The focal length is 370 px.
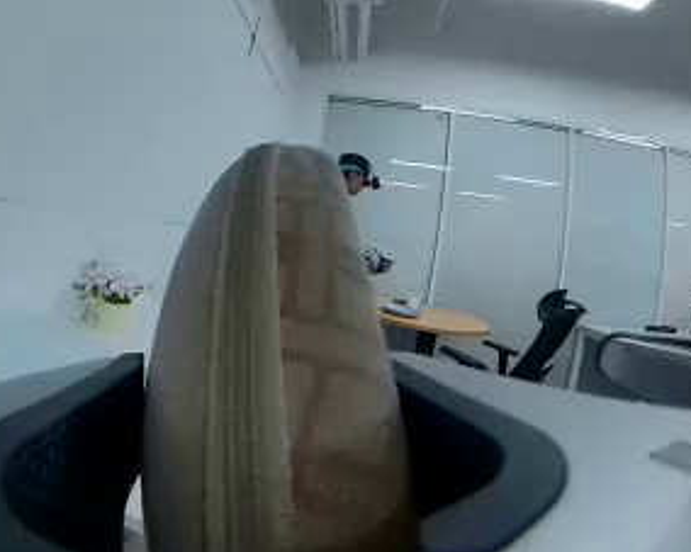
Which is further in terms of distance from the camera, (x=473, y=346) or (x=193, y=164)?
(x=473, y=346)

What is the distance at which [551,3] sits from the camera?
2543 millimetres

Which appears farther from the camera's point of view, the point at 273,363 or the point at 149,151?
the point at 149,151

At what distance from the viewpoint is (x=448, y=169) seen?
9.047ft

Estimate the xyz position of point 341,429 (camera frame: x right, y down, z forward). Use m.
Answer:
(0.000, 0.033, 0.080)

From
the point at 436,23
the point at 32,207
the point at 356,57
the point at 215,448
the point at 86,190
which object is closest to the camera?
the point at 215,448

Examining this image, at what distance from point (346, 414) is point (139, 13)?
1.10 metres

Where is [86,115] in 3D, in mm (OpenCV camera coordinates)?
(-594, -360, 653)

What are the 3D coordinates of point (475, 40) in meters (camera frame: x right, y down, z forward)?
(1.148, -1.807, 2.608)

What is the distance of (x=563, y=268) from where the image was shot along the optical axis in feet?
9.28

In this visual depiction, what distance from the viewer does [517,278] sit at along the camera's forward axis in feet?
9.32

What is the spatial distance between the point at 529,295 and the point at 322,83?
89.55 inches

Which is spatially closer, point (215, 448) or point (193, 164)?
point (215, 448)

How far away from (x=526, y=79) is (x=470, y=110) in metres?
0.57

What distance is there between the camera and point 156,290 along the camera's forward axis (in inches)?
47.76

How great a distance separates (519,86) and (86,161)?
307.0 cm

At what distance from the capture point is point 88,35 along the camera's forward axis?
573mm

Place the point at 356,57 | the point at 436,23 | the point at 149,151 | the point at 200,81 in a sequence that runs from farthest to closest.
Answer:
the point at 356,57
the point at 436,23
the point at 200,81
the point at 149,151

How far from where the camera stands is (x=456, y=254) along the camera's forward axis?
9.290ft

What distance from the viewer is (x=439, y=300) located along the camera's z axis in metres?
2.87

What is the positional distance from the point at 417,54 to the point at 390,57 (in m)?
0.22

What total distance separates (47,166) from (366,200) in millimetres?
2362

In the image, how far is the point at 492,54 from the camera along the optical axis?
262.6 centimetres
